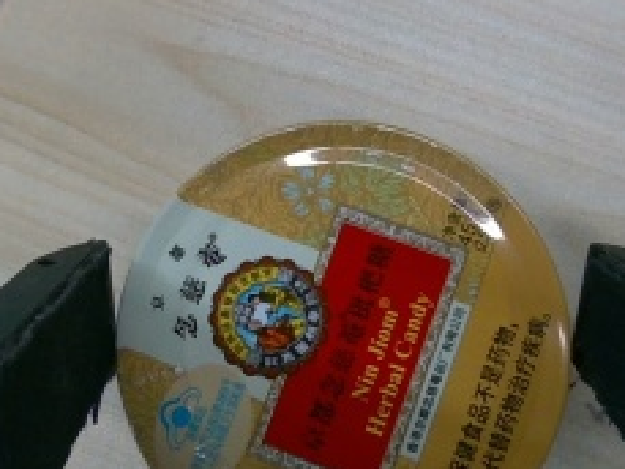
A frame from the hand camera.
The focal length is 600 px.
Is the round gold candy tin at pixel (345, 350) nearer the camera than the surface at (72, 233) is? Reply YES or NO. YES
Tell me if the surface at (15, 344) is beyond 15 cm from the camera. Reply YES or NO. NO
